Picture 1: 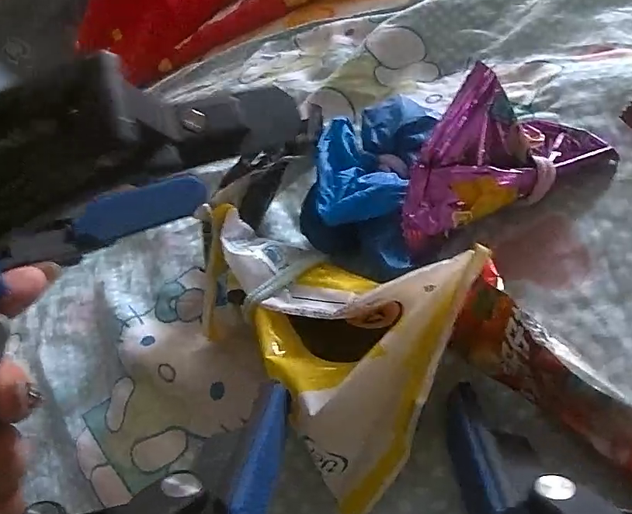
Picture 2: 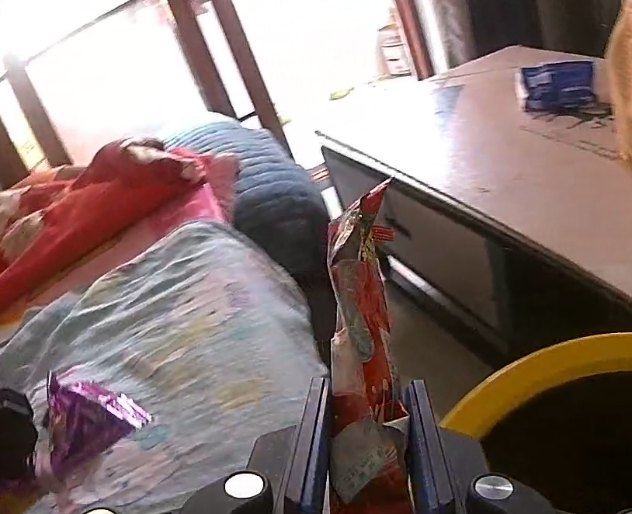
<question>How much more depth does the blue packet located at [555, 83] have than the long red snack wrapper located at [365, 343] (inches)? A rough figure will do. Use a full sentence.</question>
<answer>Subtracting the depth of the long red snack wrapper located at [365, 343] from that of the blue packet located at [555, 83] gives 26 inches.</answer>
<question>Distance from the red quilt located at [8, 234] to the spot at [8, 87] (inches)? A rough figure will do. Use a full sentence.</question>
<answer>The estimated distance from the red quilt located at [8, 234] to the spot at [8, 87] is 44 inches.</answer>
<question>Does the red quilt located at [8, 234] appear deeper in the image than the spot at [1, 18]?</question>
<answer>no</answer>
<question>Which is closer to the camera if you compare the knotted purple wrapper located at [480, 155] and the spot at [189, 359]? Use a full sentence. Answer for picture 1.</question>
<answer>When the knotted purple wrapper located at [480, 155] and the spot at [189, 359] are compared by distance to the camera, the closer is the knotted purple wrapper located at [480, 155].</answer>
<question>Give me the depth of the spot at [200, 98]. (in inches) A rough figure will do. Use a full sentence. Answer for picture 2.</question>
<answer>From the look of it, the spot at [200, 98] is 67 inches from the camera.</answer>
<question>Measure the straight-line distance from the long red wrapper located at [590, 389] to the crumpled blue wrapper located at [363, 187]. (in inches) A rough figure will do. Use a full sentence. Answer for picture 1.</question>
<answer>Measured in 3D, the distance from the long red wrapper located at [590, 389] to the crumpled blue wrapper located at [363, 187] is 4 inches.</answer>
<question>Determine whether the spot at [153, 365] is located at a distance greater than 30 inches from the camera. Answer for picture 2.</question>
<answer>no</answer>
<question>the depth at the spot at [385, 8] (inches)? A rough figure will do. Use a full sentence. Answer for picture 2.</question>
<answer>The camera is separated from the spot at [385, 8] by 106 inches.</answer>
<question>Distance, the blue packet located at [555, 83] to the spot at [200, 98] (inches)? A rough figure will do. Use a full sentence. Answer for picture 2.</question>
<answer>The blue packet located at [555, 83] and the spot at [200, 98] are 51 inches apart.</answer>
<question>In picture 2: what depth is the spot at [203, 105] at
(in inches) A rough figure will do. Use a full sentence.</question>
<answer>The spot at [203, 105] sits 68 inches from the camera.</answer>
